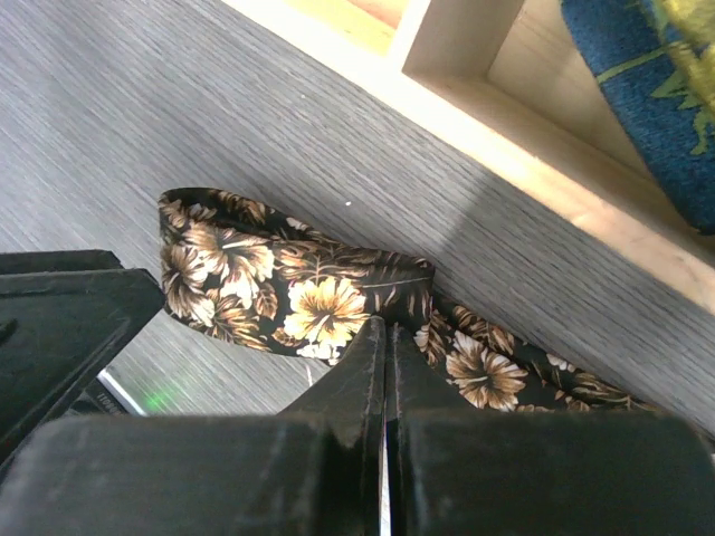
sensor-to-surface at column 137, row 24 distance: 19 centimeters.
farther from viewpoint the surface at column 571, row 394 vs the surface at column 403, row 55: The surface at column 571, row 394.
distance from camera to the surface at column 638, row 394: 12 centimeters.
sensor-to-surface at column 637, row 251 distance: 7 centimeters.
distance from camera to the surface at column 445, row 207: 14 centimeters.
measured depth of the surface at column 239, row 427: 3 centimeters.
